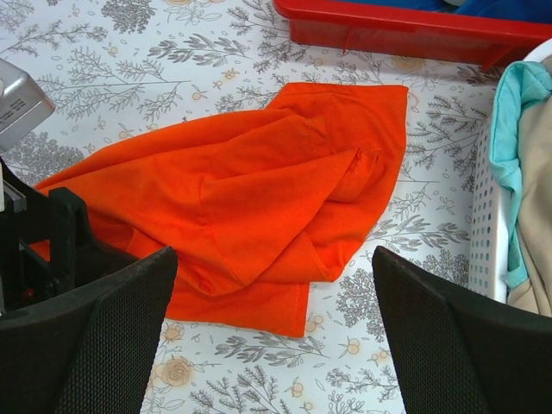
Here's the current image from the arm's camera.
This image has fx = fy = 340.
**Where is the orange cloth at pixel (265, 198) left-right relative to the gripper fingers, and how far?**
Should be 10 mm left.

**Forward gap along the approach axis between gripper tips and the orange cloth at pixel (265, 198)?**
About 130 mm.

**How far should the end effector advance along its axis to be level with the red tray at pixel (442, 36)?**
The red tray at pixel (442, 36): 240 mm.

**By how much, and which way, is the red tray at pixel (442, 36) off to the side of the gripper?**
Maybe 153 mm right.

